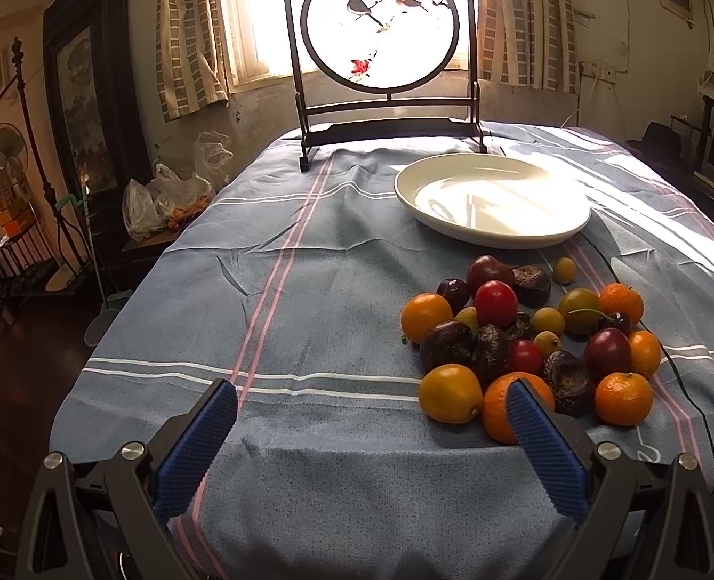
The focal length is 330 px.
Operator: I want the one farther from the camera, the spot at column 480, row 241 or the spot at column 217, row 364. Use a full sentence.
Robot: Of the two, the spot at column 480, row 241 and the spot at column 217, row 364, the farther is the spot at column 480, row 241.
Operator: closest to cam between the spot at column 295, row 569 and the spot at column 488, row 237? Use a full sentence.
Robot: Between the spot at column 488, row 237 and the spot at column 295, row 569, the nearer to the camera turns out to be the spot at column 295, row 569.
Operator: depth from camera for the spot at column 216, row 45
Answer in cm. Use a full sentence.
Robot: The spot at column 216, row 45 lies at roughly 93.9 cm from the camera.
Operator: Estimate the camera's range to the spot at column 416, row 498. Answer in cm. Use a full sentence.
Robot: The distance between the lens and the spot at column 416, row 498 is 14.0 cm.
